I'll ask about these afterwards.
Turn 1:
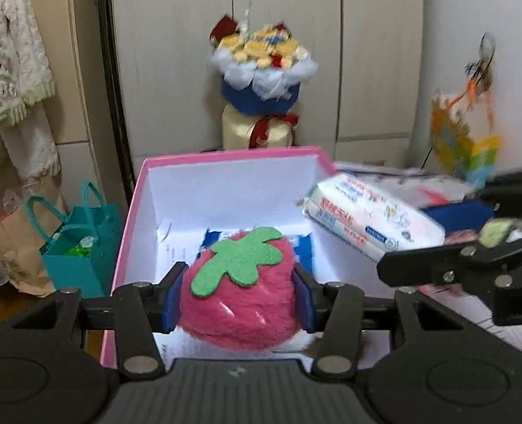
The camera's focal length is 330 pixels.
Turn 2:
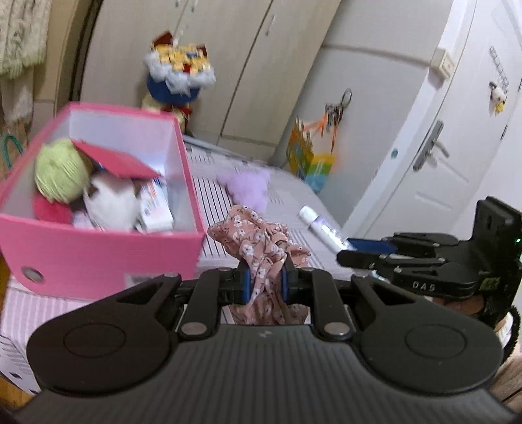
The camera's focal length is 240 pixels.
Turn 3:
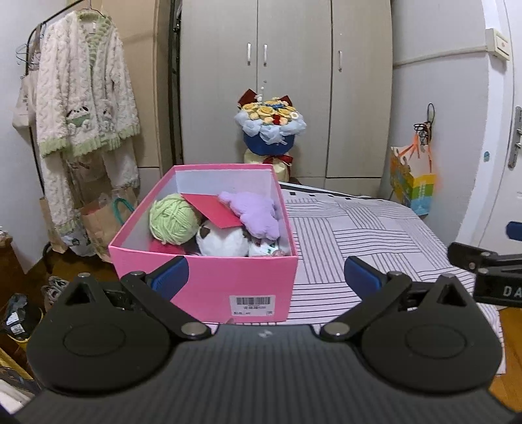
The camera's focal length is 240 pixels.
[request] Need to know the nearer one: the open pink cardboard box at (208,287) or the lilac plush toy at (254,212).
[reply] open pink cardboard box
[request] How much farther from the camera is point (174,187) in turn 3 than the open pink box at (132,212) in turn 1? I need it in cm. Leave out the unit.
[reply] 19.7
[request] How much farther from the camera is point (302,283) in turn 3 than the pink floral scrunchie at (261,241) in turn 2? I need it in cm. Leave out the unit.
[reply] 21.1
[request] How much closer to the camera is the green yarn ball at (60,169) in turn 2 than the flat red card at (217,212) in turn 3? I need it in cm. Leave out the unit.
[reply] 15.0
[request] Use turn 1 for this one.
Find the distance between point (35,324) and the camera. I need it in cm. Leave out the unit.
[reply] 7.2
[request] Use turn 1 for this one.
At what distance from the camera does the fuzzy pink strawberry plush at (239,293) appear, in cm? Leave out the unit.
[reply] 13.1
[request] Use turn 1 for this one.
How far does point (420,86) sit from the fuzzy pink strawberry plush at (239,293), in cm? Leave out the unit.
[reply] 126.4
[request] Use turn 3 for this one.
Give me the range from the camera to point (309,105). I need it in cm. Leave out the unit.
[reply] 106.1
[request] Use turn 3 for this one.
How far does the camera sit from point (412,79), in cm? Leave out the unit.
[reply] 89.1
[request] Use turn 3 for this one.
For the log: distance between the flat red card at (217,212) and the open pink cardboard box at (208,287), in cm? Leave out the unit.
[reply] 13.3
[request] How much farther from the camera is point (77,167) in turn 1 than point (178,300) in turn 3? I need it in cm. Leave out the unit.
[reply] 83.1
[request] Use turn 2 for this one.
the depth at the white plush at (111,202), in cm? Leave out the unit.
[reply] 24.6
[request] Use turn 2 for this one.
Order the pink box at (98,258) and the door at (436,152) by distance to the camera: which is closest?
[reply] pink box
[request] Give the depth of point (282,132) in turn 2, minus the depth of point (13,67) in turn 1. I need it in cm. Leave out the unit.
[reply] 61.5
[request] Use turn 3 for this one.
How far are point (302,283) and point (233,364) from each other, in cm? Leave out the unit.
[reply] 31.9
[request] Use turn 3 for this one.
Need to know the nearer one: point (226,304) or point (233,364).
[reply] point (233,364)
